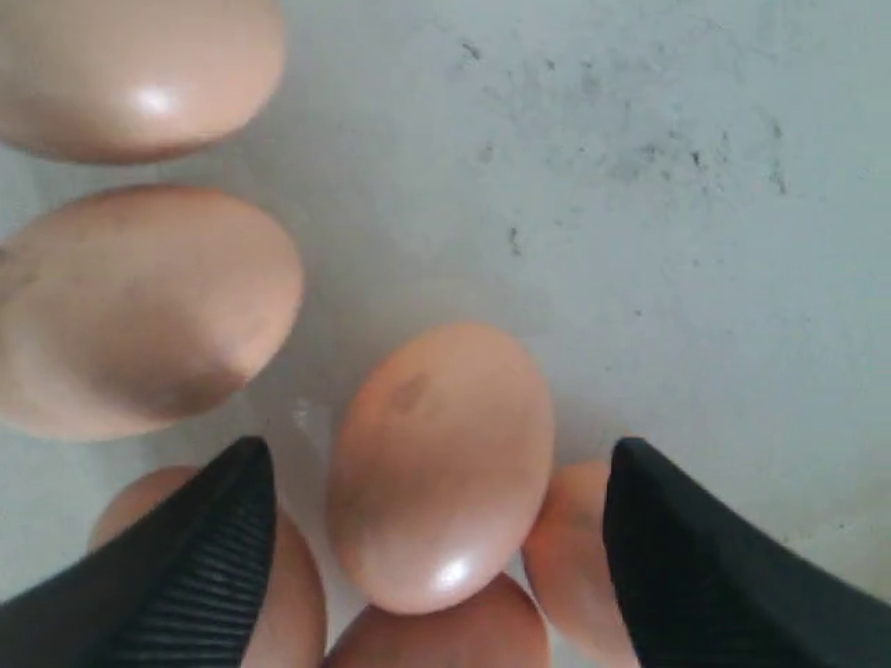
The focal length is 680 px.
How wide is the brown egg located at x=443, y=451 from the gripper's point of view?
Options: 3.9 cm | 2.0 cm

3.9 cm

